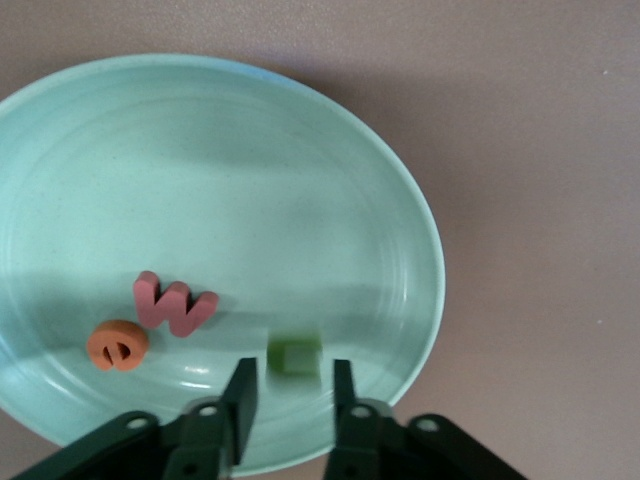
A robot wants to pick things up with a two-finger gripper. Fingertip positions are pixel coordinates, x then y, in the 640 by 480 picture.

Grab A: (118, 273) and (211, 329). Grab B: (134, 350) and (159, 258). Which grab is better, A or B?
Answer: A

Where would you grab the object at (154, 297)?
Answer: [[132, 258], [203, 338]]

